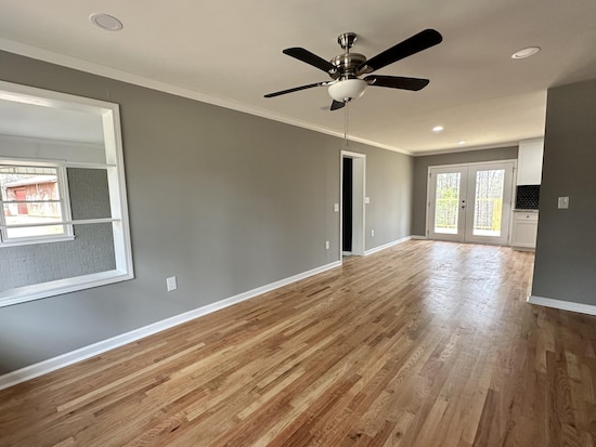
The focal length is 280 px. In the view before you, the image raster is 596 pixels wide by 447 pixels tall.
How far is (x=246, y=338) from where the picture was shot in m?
2.58

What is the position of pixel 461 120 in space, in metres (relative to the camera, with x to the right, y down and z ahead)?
(2.48, -1.57, 4.51)

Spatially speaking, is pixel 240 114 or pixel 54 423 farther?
pixel 240 114

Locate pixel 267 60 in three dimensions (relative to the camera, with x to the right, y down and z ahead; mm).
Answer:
(-264, -1345, 2332)

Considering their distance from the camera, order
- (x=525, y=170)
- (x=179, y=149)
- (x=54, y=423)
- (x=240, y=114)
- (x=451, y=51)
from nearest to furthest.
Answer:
1. (x=54, y=423)
2. (x=451, y=51)
3. (x=179, y=149)
4. (x=240, y=114)
5. (x=525, y=170)

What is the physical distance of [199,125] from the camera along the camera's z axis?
2984 mm

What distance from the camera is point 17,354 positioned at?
1918 mm

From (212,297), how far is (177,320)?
466mm

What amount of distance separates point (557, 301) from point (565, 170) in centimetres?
146

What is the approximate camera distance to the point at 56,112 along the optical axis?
3.03 meters

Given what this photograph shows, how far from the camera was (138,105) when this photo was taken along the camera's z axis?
99.0 inches

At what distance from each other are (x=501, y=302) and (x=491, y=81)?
2451 mm

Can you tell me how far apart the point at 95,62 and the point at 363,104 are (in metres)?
2.75

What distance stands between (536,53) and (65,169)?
243 inches

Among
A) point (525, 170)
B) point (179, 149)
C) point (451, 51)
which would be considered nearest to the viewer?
point (451, 51)

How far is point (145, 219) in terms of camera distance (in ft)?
8.52

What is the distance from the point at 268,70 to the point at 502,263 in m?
5.27

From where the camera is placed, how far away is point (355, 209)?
19.7 feet

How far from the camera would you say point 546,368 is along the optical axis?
215 cm

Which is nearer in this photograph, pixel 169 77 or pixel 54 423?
pixel 54 423

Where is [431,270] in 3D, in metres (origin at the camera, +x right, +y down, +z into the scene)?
(2.25, 0.80, 4.89)

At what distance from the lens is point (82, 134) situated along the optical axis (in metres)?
4.17

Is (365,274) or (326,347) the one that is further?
(365,274)
